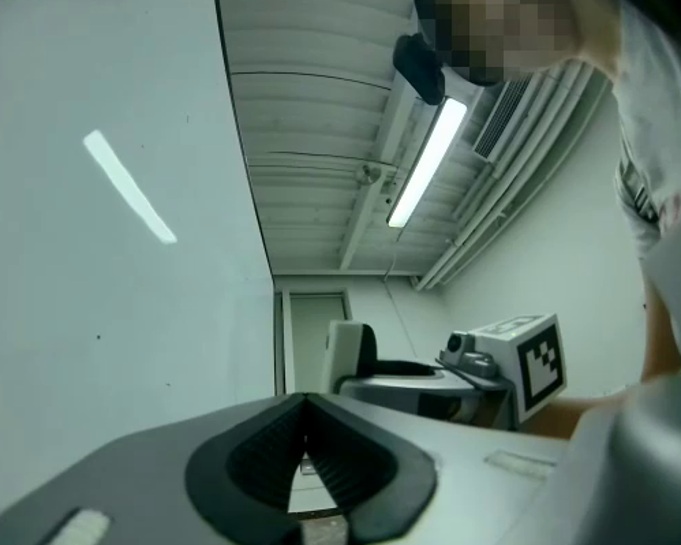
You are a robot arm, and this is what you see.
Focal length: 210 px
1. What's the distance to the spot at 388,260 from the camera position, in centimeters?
The camera is 265 cm from the spot at 388,260.
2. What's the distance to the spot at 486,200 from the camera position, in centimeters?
The camera is 174 cm from the spot at 486,200.
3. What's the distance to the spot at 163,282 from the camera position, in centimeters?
The camera is 13 cm from the spot at 163,282.
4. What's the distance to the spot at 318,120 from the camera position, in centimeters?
The camera is 133 cm from the spot at 318,120.
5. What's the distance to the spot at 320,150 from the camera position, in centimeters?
The camera is 151 cm from the spot at 320,150.
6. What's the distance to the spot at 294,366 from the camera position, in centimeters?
The camera is 184 cm from the spot at 294,366.
